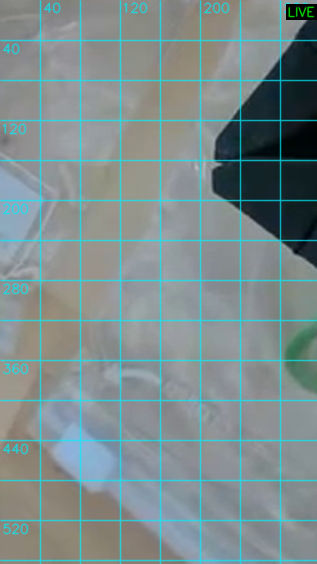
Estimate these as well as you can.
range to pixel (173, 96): 15.7 centimeters.
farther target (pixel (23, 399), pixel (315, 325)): Pixel (23, 399).
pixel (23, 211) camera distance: 17.2 centimeters.
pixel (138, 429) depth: 15.4 centimeters.
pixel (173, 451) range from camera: 15.0 centimeters.
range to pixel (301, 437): 13.9 centimeters.
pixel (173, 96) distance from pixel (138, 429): 7.9 centimeters.
